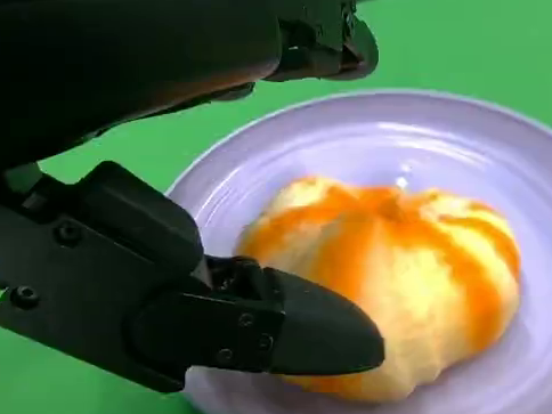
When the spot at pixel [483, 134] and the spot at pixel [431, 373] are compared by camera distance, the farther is the spot at pixel [483, 134].
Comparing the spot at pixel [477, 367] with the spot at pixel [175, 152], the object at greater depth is the spot at pixel [175, 152].
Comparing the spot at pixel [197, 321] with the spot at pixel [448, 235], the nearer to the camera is the spot at pixel [197, 321].
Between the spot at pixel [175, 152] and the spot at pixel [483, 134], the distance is 19 cm.
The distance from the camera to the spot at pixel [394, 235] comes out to 14 cm.
